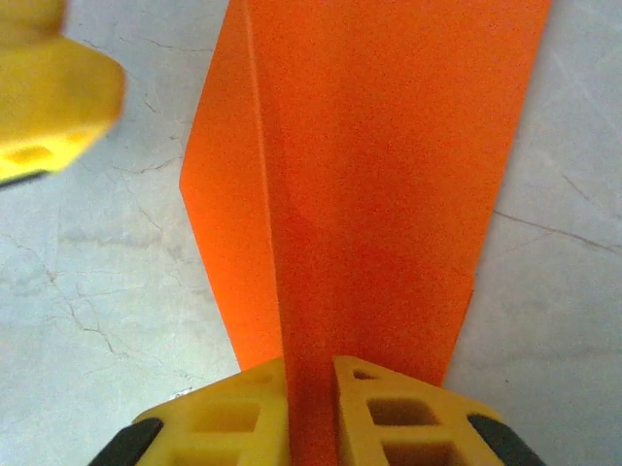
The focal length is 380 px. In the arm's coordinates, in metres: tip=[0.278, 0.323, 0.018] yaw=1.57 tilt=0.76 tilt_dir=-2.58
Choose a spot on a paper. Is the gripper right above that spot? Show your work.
Paper: pixel (379, 194)
Spot straight below the gripper: (312, 378)
Offset right in the image ≈ 0.018 m
Offset up in the image ≈ 0.044 m
Image right, in the arm's axes = (cos(yaw), sin(yaw)) = (cos(1.57), sin(1.57)) = (0.001, 1.000)
Image up, in the arm's axes = (-sin(yaw), cos(yaw)) = (-1.000, 0.001)
Move = offset right · image right + offset up · image up = 0.018 · (0.001, 1.000) + 0.044 · (-1.000, 0.001) = (-0.044, 0.018) m
Target = tip + move = (0.278, 0.323) + (-0.044, 0.018) = (0.234, 0.341) m
Distance to move = √((-0.044)² + 0.018²) = 0.048 m
Lined up (within 0.02 m)? 0.048 ≥ 0.02, so no
